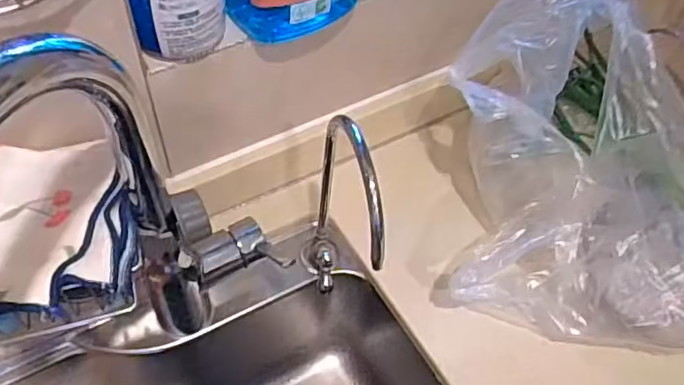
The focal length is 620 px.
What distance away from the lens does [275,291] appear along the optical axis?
0.60 meters

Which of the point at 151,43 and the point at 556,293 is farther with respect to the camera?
the point at 556,293

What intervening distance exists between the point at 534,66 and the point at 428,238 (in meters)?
0.20

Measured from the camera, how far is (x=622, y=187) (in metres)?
0.55

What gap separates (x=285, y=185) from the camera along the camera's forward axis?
2.209 feet

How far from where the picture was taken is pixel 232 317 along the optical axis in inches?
23.79

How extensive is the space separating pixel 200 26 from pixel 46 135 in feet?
0.50

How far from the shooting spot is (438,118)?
2.457 feet

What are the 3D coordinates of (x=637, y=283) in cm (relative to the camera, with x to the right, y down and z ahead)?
(26.1, 8.3, 56.1)

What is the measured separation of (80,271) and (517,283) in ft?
1.22

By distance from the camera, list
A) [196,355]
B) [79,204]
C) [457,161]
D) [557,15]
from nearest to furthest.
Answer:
[79,204] → [557,15] → [196,355] → [457,161]

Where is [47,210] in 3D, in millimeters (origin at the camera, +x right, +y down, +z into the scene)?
(-221, 13, 447)

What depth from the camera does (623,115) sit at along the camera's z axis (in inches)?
19.46

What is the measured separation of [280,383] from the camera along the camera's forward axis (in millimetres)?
738

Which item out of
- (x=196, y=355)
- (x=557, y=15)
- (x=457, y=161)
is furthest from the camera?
(x=457, y=161)

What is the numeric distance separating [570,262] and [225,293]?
0.33 metres

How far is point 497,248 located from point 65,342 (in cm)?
40.6

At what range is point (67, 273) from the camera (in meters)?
0.41

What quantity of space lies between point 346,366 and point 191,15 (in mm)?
464

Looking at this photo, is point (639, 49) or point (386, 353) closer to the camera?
point (639, 49)

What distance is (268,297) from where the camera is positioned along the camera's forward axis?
0.60 metres

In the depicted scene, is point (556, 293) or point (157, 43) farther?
point (556, 293)

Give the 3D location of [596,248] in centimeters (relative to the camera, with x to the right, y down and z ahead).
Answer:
(22.9, 5.2, 57.2)
